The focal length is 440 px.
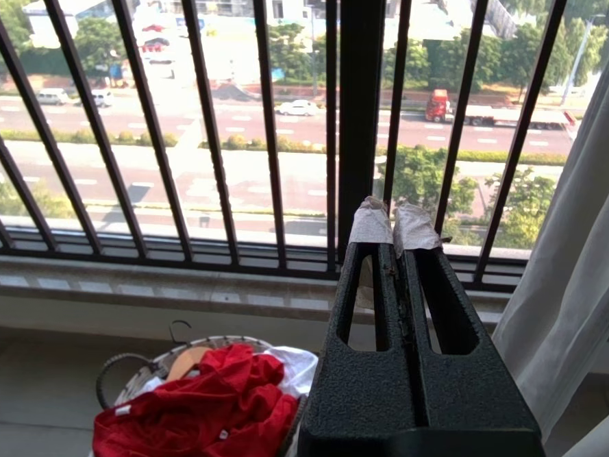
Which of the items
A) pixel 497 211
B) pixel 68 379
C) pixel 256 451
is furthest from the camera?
pixel 68 379

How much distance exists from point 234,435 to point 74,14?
2.764 feet

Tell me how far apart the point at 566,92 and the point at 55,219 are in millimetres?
1346

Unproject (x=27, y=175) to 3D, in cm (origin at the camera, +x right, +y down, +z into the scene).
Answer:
(-72.0, -13.7, 124.0)

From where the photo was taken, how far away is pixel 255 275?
49.98 inches

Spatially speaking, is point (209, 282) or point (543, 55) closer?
point (543, 55)

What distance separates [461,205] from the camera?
104.4cm

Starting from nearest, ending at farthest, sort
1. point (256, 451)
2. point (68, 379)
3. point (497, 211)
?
point (256, 451), point (497, 211), point (68, 379)

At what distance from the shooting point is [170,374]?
819 millimetres

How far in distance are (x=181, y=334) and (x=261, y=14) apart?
3.048 feet

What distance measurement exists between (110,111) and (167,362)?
586mm

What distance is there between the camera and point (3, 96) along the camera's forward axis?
1.085 m

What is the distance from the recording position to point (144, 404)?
730mm

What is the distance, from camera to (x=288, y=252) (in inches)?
49.44

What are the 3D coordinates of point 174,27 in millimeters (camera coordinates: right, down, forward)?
(-252, -392, 901)

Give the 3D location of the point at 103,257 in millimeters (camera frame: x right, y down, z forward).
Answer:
(-560, 81, 1308)

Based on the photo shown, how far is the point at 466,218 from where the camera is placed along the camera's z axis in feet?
3.490

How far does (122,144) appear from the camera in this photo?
3.675 ft

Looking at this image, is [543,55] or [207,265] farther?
[207,265]

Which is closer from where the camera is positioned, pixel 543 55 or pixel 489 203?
pixel 543 55

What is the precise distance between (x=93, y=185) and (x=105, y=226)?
152mm

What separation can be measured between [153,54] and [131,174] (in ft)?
1.135

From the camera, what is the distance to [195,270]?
1.305m
